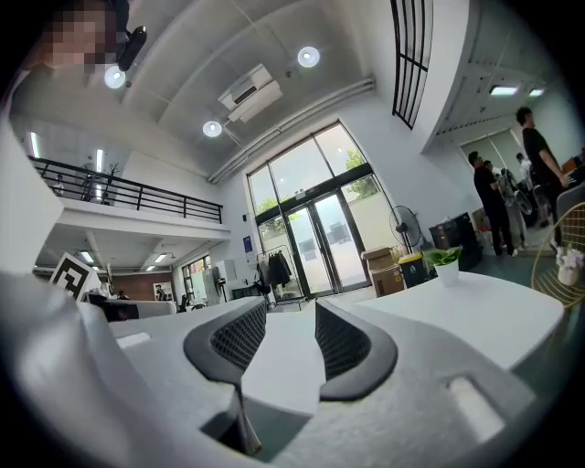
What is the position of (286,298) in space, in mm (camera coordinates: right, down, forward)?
(-63, 1929, 3711)

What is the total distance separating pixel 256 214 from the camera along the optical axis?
438.4cm

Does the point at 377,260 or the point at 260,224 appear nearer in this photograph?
the point at 377,260

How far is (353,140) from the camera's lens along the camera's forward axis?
3.149 meters

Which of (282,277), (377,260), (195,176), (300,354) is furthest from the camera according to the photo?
(195,176)

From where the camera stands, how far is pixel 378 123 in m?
2.577

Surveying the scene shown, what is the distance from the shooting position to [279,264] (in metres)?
3.130

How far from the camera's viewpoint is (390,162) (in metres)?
2.453

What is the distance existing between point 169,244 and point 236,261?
2433 millimetres

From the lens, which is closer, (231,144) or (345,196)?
(345,196)

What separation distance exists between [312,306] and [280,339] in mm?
2653

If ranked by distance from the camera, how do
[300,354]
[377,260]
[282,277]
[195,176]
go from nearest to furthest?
[300,354], [377,260], [282,277], [195,176]

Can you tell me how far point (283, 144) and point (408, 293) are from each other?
4.600 metres

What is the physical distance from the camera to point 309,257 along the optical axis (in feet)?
11.364

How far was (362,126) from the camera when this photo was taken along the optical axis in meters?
2.787

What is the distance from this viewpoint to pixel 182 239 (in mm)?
3208

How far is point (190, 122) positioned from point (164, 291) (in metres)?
7.632

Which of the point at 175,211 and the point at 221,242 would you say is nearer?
the point at 175,211

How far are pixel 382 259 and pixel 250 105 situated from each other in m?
4.874

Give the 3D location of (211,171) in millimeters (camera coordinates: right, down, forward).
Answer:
(-3019, -2327, 4785)

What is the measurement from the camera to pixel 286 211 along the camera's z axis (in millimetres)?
3850

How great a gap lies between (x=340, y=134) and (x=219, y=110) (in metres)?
3.807

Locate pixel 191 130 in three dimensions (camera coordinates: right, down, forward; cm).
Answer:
(-333.4, -345.1, 354.4)
